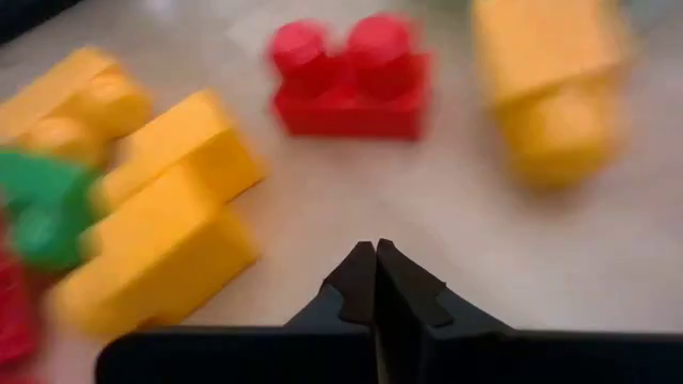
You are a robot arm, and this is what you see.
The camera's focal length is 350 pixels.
Prompt: Of the green block at (46, 185) and the red block at (352, 92), which is farther away from the fingertips on the gripper?
(a) the green block
(b) the red block
Response: a

Prompt: Assuming the small yellow block at (86, 92) stays put, should the green block at (46, 185) be carried down or up in the picture to reach it?
(a) up
(b) down
Response: a

Prompt: To avoid a collision with the small yellow block at (86, 92), should the gripper sidestep left or right?
(a) left
(b) right
Response: b

